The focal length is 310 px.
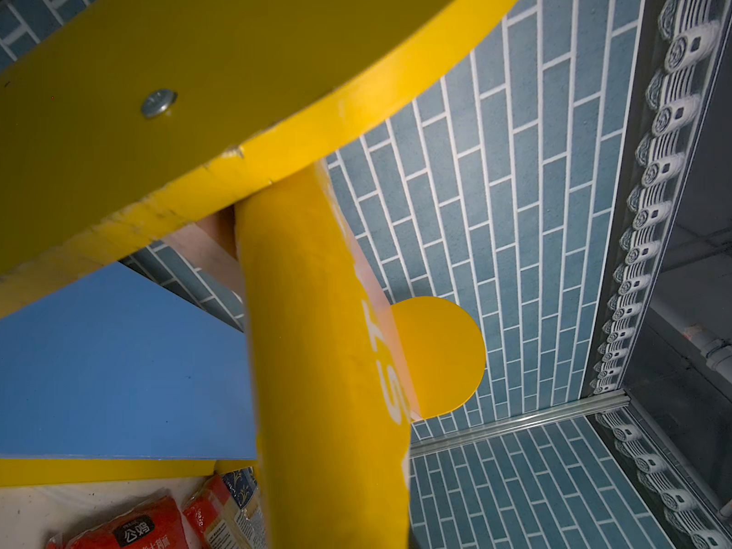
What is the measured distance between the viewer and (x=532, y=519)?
2.582 feet

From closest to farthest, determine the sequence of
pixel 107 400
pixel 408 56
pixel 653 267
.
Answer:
pixel 408 56
pixel 107 400
pixel 653 267

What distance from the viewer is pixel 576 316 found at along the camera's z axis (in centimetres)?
72.1

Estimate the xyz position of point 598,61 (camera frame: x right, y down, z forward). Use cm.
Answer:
(29.8, -25.6, 44.8)

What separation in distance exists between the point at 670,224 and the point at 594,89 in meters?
0.308

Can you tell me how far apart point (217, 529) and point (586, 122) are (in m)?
0.822

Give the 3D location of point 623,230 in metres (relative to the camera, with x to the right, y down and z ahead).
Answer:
(0.460, -0.071, 0.599)

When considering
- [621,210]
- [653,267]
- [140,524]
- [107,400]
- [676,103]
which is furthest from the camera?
[653,267]

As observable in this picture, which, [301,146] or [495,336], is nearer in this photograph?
[301,146]

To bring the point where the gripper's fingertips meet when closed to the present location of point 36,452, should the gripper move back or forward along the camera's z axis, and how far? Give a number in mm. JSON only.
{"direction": "forward", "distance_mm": 127}

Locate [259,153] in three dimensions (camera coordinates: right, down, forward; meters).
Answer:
(-0.026, -0.027, 0.074)

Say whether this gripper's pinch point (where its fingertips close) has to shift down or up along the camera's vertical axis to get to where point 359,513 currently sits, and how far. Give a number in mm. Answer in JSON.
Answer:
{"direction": "up", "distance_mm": 17}

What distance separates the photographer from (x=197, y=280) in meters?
0.570

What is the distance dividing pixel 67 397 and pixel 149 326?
11.8 cm

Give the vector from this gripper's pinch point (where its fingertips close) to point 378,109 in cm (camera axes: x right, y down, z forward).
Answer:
(1.0, -9.4, -1.5)

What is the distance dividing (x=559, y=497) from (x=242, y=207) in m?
1.061

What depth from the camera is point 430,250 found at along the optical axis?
585 millimetres

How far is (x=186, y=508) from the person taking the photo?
0.455m

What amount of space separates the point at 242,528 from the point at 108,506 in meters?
0.240

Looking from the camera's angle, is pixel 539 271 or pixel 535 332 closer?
pixel 539 271

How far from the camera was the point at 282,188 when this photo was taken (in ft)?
0.275

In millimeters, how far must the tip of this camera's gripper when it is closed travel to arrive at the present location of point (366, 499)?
39

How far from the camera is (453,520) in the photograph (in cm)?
83.7

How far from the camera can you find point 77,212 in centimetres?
8.1

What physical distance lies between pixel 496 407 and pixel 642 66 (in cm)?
78.1

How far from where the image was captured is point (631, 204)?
1.870 ft

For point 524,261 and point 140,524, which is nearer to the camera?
point 140,524
